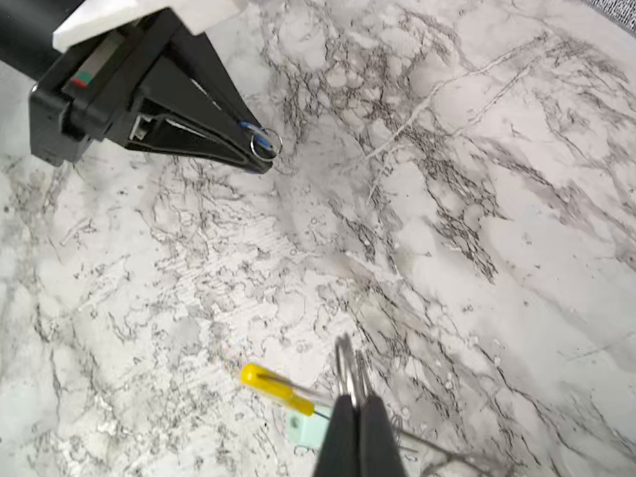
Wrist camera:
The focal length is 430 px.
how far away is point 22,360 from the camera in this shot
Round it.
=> about 0.33 metres
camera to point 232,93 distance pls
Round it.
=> about 0.23 metres
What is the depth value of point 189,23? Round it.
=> about 0.16 metres
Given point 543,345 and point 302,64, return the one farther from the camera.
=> point 302,64
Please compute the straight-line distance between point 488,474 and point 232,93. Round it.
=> about 0.25 metres
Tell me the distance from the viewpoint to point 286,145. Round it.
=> about 0.41 metres
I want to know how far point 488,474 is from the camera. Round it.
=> about 0.26 metres
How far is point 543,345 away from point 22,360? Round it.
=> about 0.36 metres
